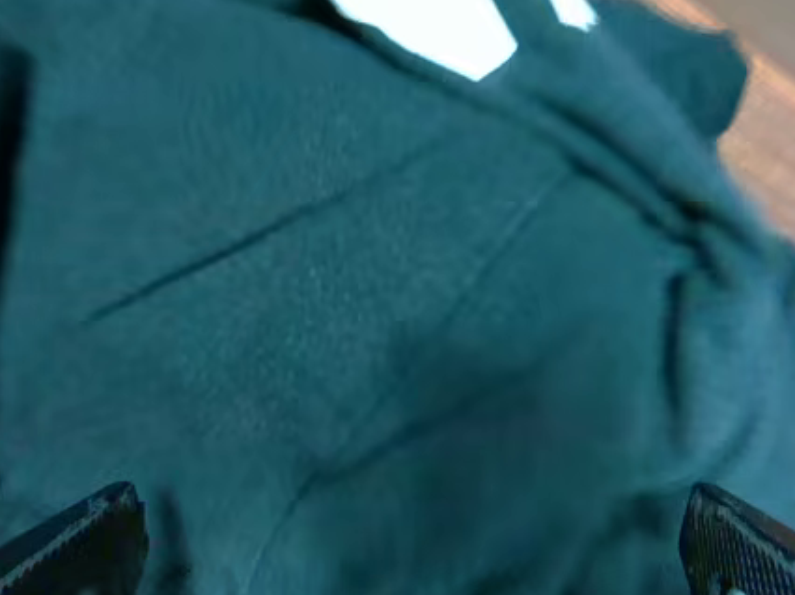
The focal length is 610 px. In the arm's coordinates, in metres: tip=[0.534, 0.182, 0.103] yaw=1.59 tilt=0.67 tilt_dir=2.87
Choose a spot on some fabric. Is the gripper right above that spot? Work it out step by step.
Fabric: at (340, 288)
Going straight down, the gripper lands at: (344, 461)
Offset right in the picture ≈ -0.003 m
Offset up in the picture ≈ 0.055 m
Picture right, in the arm's axes = (cos(yaw), sin(yaw)) = (cos(1.59), sin(1.59)) = (-0.019, 1.000)
Picture up, in the arm's axes = (-sin(yaw), cos(yaw)) = (-1.000, -0.019)
Move = offset right * picture right + offset up * picture up = -0.003 * (-0.019, 1.000) + 0.055 * (-1.000, -0.019) = (-0.055, -0.004) m
Goal = tip + move = (0.534, 0.182) + (-0.055, -0.004) = (0.479, 0.178) m
Length of the move = sqrt((-0.055)^2 + (-0.004)^2) = 0.055 m
Lined up (within 0.02 m)? 0.055 >= 0.02, so no
